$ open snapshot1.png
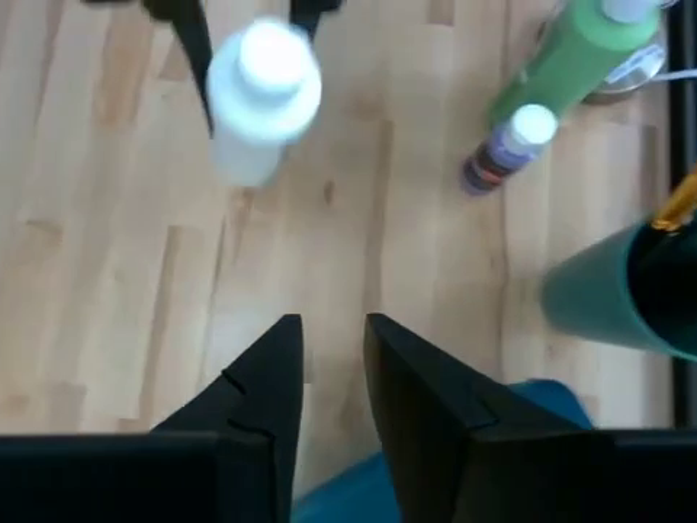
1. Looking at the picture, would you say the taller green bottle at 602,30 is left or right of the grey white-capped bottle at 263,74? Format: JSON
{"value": "right"}
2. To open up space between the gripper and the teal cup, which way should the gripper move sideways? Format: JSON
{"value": "left"}
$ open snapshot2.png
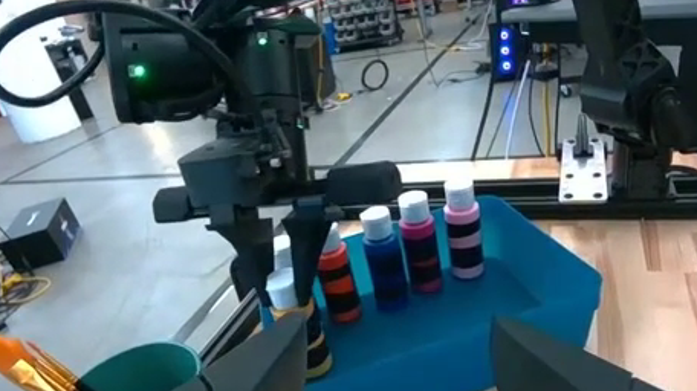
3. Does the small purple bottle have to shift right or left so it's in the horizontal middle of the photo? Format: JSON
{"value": "left"}
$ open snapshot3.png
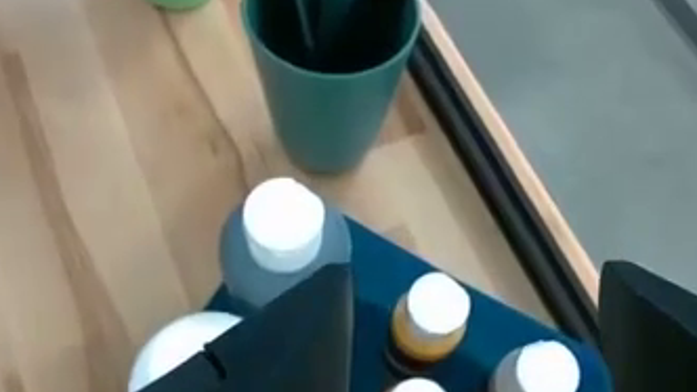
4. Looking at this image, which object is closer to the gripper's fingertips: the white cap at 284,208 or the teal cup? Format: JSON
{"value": "white cap"}
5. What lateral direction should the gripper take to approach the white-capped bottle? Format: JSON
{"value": "right"}
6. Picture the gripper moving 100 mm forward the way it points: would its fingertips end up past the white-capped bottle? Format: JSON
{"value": false}
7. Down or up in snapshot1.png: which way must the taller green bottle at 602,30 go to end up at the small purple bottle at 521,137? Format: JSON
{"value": "down"}
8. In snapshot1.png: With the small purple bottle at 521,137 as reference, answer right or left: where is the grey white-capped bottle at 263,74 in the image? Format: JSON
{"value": "left"}
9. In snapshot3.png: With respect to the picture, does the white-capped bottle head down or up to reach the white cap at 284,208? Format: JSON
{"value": "up"}
